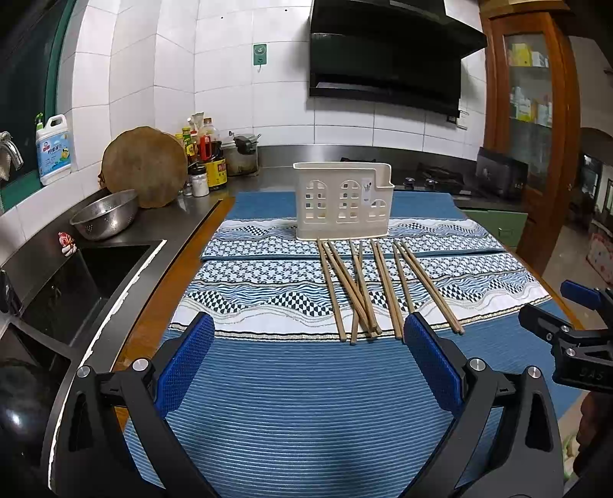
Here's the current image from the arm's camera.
If I'm looking through this camera, how far away is the point at (120,161)?
a) 122.2 centimetres
b) 60.4 centimetres
c) 14.8 centimetres
d) 29.9 centimetres
b
At what distance from the camera does the point at (171,164) appear?
a) 6.6 centimetres
b) 65.4 centimetres
c) 30.5 centimetres
d) 14.2 centimetres
b
Calculate the distance from the point at (172,305) to the point at (146,241).
a) 30.3 centimetres
b) 42.9 centimetres
a
Could you check if the point at (188,211) is closer to the camera than 130 centimetres?
a) Yes
b) No
a
Estimate how far the point at (442,295) lies from the point at (188,211) in the physical scene.
a) 40.7 centimetres
b) 71.0 centimetres
c) 23.4 centimetres
b
Estimate the camera's range to the point at (172,305).
a) 53.7 centimetres
b) 30.7 centimetres
b
